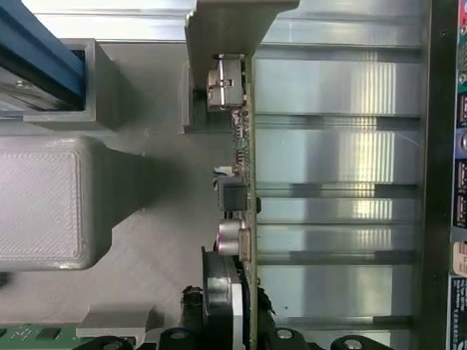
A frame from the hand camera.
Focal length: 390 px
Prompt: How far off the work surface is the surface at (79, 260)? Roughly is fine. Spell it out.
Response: Fourteen centimetres.

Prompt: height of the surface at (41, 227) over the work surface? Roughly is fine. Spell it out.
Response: Fourteen centimetres.

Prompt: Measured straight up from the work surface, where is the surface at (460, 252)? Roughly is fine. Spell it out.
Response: Three centimetres.

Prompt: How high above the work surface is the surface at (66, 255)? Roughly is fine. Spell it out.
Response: Fourteen centimetres.

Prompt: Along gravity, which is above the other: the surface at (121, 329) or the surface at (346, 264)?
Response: The surface at (121, 329).

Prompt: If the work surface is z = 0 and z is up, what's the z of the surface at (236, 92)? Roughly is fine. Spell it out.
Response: Ten centimetres.

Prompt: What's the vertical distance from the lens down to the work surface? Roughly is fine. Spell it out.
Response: Twenty-two centimetres.

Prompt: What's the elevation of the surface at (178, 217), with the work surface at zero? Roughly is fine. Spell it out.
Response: Zero centimetres.

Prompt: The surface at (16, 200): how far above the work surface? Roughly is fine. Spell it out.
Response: Fourteen centimetres.

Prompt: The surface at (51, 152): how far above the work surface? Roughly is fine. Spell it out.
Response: Fourteen centimetres.

